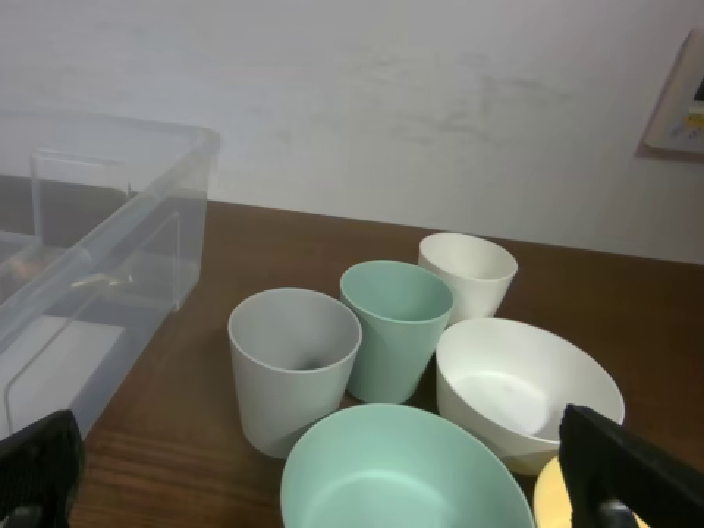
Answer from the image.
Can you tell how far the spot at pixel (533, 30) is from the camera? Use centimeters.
52.6 centimeters
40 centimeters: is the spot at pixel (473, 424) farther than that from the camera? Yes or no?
No
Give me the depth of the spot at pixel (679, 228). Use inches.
25.1 inches
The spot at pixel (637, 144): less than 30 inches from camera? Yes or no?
Yes
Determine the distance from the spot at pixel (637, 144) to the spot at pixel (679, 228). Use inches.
5.3 inches
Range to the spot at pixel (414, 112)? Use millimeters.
568 millimeters
